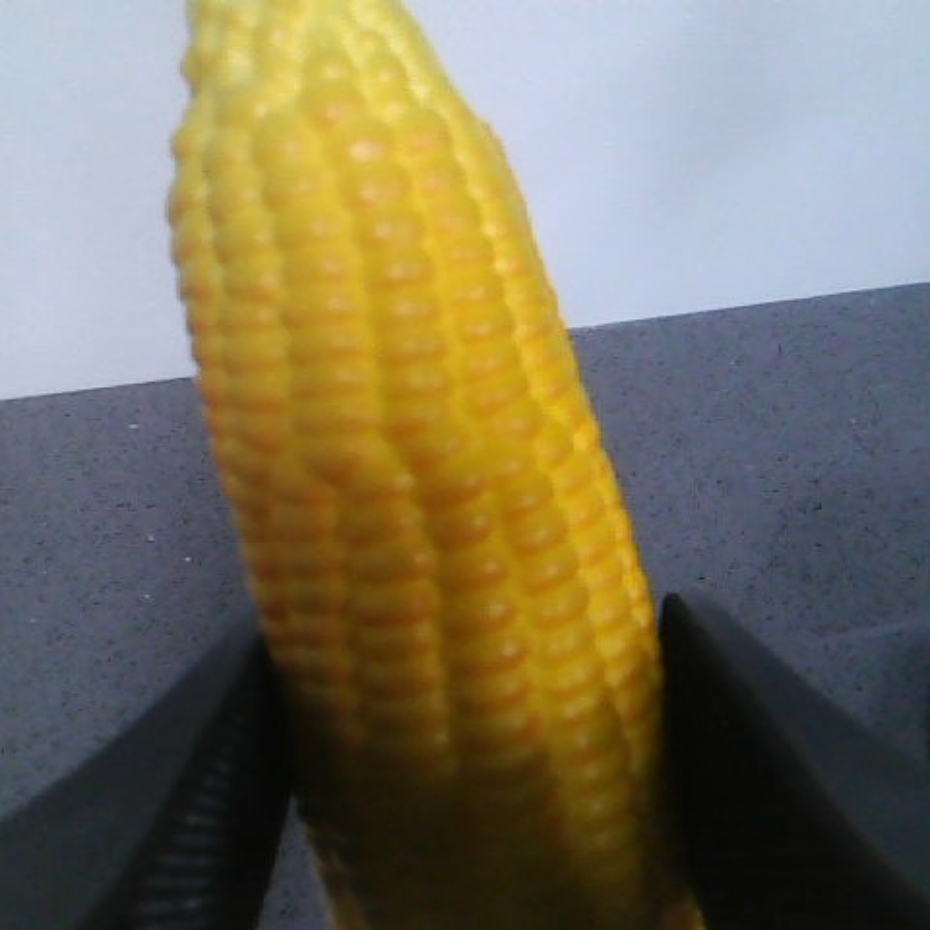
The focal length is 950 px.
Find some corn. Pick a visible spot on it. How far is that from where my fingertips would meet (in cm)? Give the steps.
Where the fingertips would meet: at (474, 665), depth ≈ 12.0 cm
Corn: at (450, 589), depth ≈ 9.3 cm
Forward = object depth - fingertip depth = 9.3 - 12.0 = -2.7 cm
Right of the fingertips ≈ -0.2 cm
Down from the fingertips ≈ -1.4 cm
Total distance = sqrt(forward^2 + right^2 + down^2) = sqrt((-2.7)^2 + (-0.2)^2 + (-1.4)^2) = 3.0 cm
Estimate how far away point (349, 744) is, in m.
0.098
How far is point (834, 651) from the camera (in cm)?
49.9
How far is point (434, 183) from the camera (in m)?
0.091
